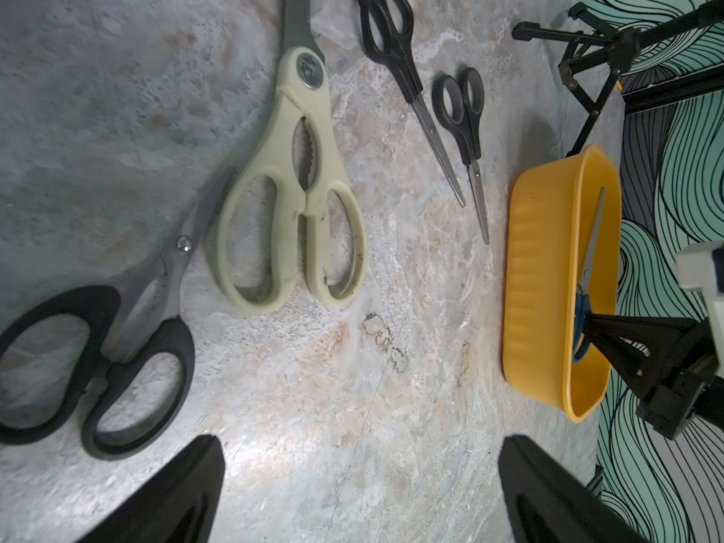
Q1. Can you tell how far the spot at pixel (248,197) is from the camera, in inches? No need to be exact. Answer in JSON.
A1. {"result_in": 6}

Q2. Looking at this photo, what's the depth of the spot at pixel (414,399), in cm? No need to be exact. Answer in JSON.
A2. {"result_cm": 23}

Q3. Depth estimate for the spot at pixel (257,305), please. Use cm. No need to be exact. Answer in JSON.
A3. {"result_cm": 14}

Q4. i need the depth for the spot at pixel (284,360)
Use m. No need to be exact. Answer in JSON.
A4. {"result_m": 0.16}

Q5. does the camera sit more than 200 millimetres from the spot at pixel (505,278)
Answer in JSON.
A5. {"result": true}

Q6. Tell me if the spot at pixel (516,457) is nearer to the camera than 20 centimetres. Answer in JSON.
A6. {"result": true}

